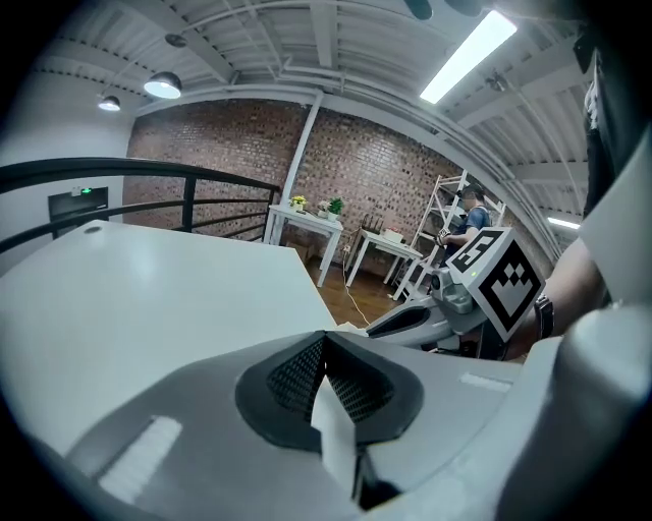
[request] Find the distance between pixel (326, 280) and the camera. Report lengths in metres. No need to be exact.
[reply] 2.1 m
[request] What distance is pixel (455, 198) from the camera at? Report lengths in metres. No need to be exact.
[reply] 1.6 m
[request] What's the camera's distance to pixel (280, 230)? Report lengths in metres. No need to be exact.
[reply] 2.1 m
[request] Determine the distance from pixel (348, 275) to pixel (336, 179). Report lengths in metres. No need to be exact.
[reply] 1.5 m
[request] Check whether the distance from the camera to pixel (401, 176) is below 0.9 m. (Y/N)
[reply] N
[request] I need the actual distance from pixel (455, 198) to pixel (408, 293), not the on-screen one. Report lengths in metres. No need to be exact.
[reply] 1.5 m
